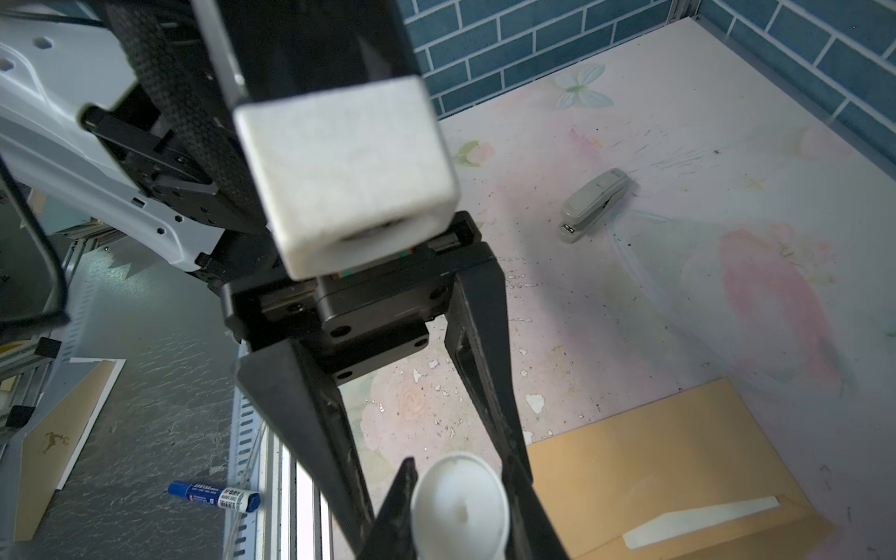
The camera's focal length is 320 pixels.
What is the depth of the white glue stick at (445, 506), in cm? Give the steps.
Actual size ≈ 2.3 cm
Edge pixels: (410, 506), (508, 506)
Size in the image = 508 - 410 = 98 px
Depth = focal length × actual size / size in the image = 320 × 2.3 / 98 = 7.5 cm
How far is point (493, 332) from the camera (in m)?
0.120
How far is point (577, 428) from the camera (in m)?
0.328
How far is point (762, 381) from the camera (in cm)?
30.9
